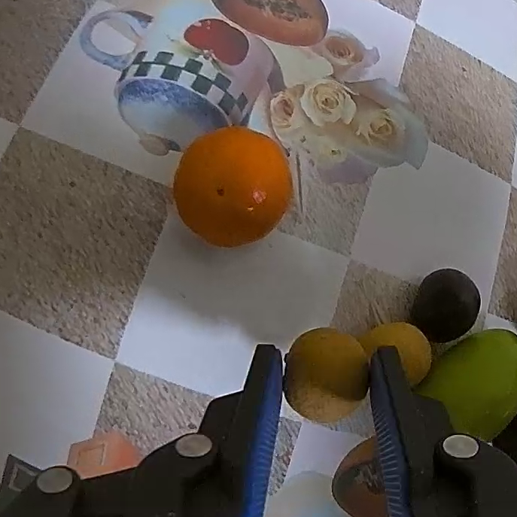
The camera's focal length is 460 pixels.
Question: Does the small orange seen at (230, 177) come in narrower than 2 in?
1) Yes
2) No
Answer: 1

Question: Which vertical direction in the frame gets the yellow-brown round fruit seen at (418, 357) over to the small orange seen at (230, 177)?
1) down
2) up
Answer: 2

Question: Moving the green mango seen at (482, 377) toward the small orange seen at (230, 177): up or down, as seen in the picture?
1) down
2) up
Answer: 2

